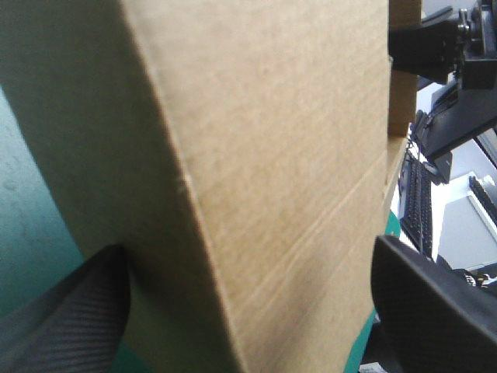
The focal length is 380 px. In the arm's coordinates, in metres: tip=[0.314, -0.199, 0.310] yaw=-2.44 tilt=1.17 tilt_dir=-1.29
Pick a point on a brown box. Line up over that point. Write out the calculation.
Brown box: pixel (206, 135)
Where the gripper would land: (250, 268)
Gap right in the picture: about -0.040 m
Gap up in the picture: about 0.013 m
Picture right, in the arm's axes = (cos(yaw), sin(yaw)) = (cos(-2.44), sin(-2.44)) = (-0.764, -0.645)
Picture up, in the arm's axes = (-sin(yaw), cos(yaw)) = (0.645, -0.764)
Move = gap right * picture right + gap up * picture up = -0.040 * (-0.764, -0.645) + 0.013 * (0.645, -0.764) = (0.039, 0.016) m
New position = tip + move = (0.314, -0.199) + (0.039, 0.016) = (0.353, -0.183) m
Distance to move = sqrt(0.039^2 + 0.016^2) = 0.042 m
Already lined up (within 0.02 m)? 0.042 >= 0.02, so no
